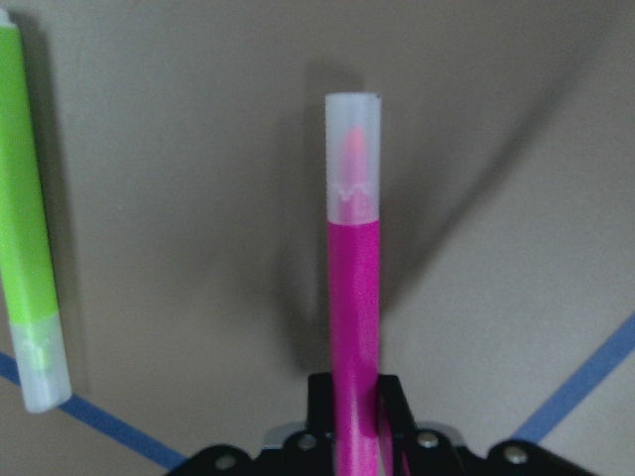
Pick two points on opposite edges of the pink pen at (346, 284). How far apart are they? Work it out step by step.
Actual size ≈ 1.5 cm
Endpoints: (328, 284), (378, 284)
Apparent size = 378 - 328 = 50 px
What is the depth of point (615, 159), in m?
0.14
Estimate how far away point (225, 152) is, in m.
0.14
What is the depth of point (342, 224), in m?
0.13
